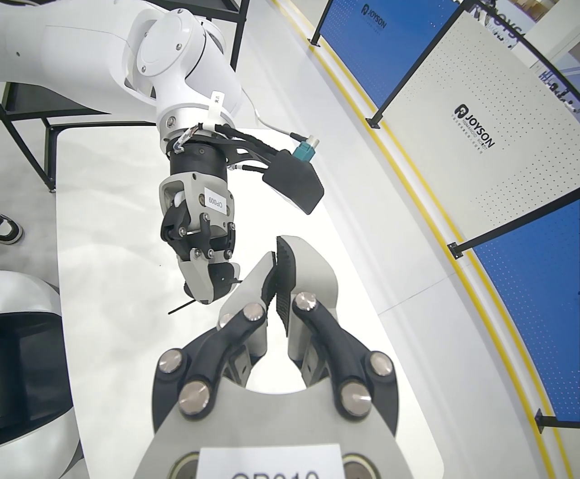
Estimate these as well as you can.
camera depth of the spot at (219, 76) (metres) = 0.22
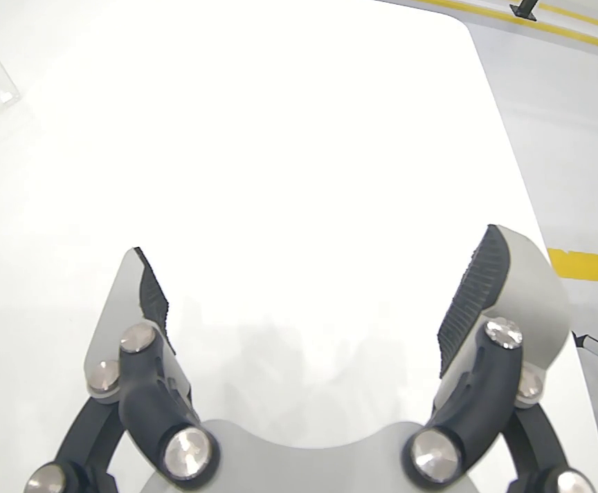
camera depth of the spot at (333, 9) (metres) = 0.35
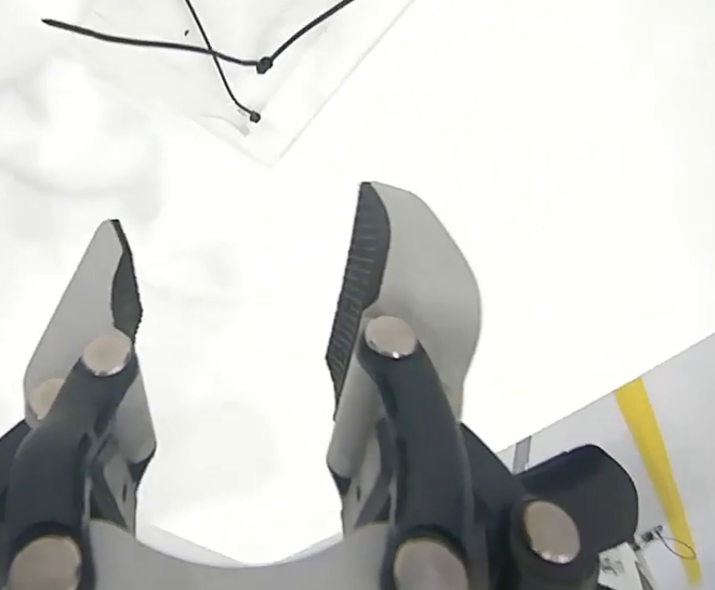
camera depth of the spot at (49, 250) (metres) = 0.25
